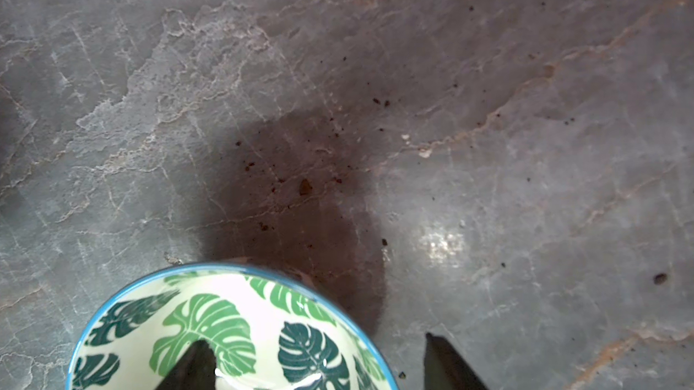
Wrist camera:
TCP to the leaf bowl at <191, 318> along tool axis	5.5 centimeters.
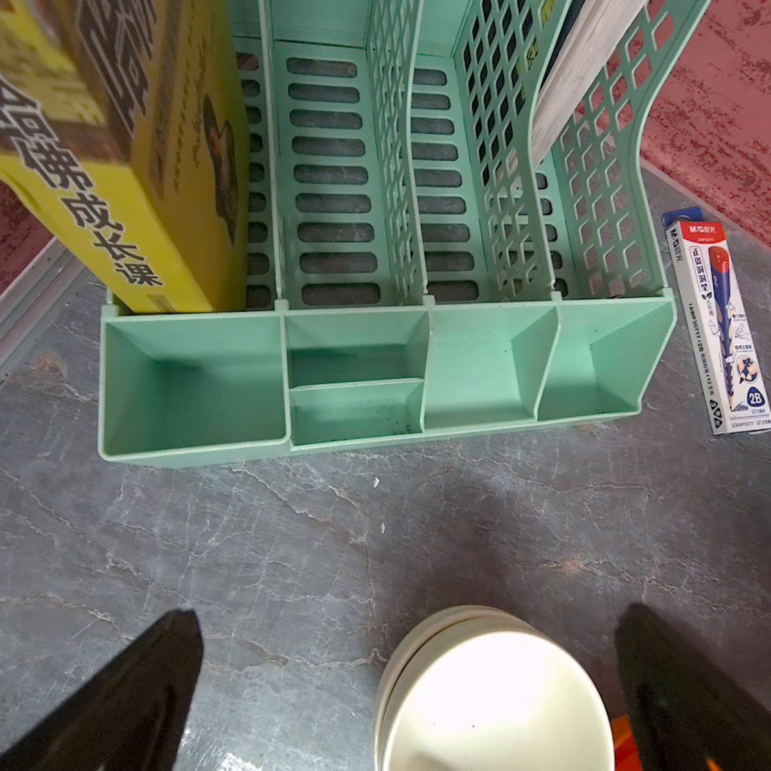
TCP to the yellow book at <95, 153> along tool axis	7.0 centimeters.
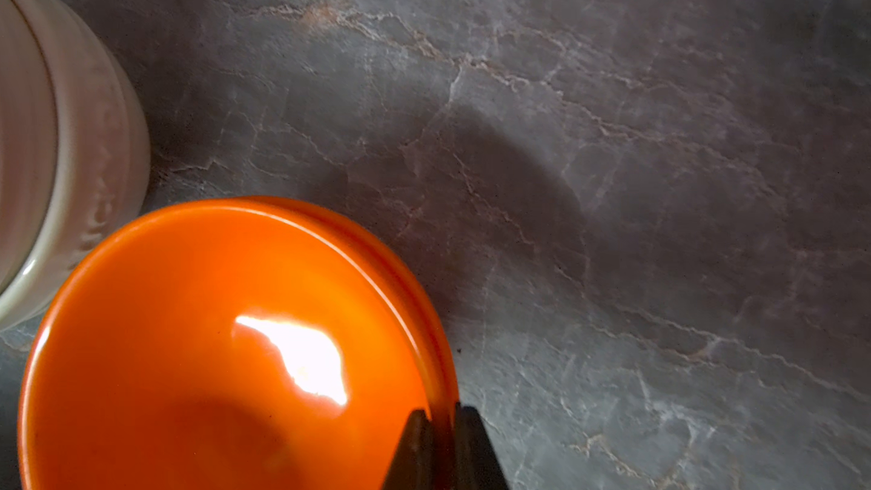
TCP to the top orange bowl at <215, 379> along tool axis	2.2 centimeters.
